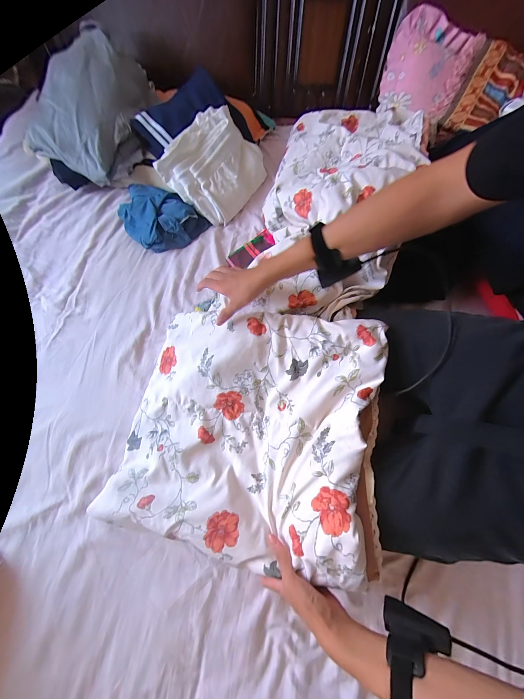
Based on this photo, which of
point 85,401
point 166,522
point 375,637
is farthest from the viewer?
point 85,401

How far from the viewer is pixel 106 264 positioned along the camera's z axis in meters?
0.690

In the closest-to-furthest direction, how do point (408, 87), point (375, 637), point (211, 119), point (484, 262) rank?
point (375, 637), point (484, 262), point (211, 119), point (408, 87)

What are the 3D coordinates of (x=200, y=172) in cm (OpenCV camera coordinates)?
(-15.4, -44.5, 65.1)

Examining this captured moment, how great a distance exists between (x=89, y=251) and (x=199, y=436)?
0.591 m

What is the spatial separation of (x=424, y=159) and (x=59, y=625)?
111.6cm

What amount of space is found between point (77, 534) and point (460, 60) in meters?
1.421

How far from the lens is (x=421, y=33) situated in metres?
0.712

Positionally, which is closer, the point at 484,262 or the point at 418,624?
the point at 418,624

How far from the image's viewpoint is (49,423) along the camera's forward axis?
0.567 metres

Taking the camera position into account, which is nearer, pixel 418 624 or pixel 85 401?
pixel 418 624

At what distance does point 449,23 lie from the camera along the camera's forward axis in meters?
0.686

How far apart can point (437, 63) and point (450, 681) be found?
1.222 meters

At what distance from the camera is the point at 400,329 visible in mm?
470

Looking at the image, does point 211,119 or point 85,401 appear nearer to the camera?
point 85,401

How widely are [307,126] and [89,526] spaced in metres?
1.072

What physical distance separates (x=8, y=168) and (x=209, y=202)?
0.546 meters

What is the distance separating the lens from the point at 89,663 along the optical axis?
16.99 inches

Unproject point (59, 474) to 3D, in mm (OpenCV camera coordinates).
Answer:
(-413, 255, 530)

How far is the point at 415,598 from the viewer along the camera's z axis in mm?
440

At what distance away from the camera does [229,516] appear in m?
0.412

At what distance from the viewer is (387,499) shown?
37.4 cm

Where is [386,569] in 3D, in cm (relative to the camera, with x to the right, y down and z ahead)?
(22.5, 39.7, 46.8)
